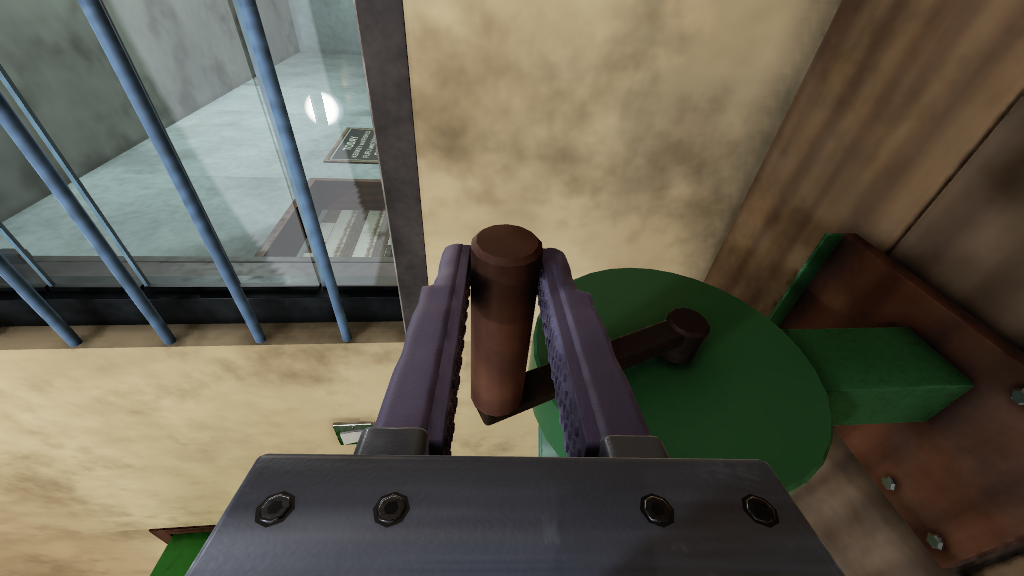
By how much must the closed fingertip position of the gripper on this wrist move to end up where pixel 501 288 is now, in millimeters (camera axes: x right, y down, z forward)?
(0, 10, -27)

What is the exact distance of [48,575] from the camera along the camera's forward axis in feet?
4.252

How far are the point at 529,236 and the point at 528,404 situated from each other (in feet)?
0.335

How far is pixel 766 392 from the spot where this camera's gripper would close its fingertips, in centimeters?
20.6

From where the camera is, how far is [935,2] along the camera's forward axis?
0.323 metres

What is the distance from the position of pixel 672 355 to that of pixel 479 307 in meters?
0.168

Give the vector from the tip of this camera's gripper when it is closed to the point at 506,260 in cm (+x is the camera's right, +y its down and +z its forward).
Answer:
(0.2, 0.1, -3.3)

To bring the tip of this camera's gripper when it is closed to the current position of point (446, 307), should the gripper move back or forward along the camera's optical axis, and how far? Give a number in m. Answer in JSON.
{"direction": "back", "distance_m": 0.051}

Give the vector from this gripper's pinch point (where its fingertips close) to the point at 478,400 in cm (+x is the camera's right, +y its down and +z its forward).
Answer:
(-1.3, 6.5, 2.4)

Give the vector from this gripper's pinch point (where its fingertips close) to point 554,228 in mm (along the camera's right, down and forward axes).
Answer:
(68, -80, 424)

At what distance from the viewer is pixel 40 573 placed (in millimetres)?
1279

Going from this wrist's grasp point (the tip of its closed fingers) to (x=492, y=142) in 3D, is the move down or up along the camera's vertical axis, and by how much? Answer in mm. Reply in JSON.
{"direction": "up", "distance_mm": 176}

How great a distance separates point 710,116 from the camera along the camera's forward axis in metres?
0.503

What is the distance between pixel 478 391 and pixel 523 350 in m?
0.035

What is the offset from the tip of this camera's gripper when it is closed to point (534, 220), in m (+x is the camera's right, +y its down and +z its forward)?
(0.037, -0.090, 0.412)

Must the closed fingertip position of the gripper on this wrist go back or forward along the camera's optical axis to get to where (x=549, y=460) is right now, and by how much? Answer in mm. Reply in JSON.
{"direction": "back", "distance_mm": 107}

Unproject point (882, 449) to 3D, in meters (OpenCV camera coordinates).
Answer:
(0.333, 0.145, 0.352)

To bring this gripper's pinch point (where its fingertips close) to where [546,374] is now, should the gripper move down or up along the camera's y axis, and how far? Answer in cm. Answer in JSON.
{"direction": "down", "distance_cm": 5.9}

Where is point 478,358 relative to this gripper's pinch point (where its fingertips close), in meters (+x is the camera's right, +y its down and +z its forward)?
(-0.011, 0.041, 0.004)

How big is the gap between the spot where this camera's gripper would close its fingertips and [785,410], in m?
0.211
